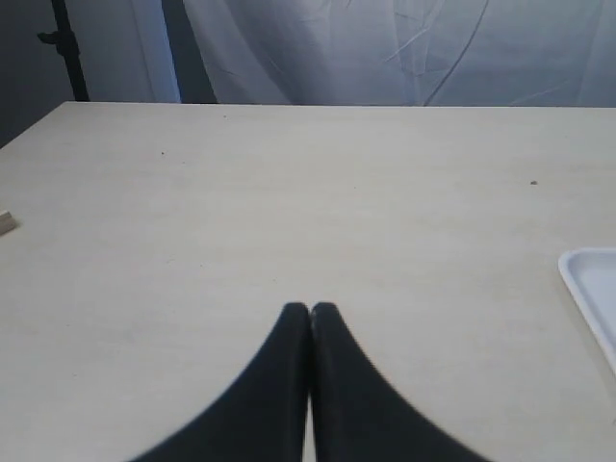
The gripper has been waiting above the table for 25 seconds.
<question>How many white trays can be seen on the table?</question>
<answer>There is one white tray, partly in view at the right edge.</answer>
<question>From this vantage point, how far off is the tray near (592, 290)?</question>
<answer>approximately 35.8 cm</answer>
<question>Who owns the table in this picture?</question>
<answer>I can't tell from the photo who owns the table.</answer>
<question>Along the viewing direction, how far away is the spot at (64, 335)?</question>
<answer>approximately 33.4 cm</answer>
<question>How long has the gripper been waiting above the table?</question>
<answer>It has been waiting for 25 seconds.</answer>
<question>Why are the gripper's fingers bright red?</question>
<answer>They're black, not red.</answer>
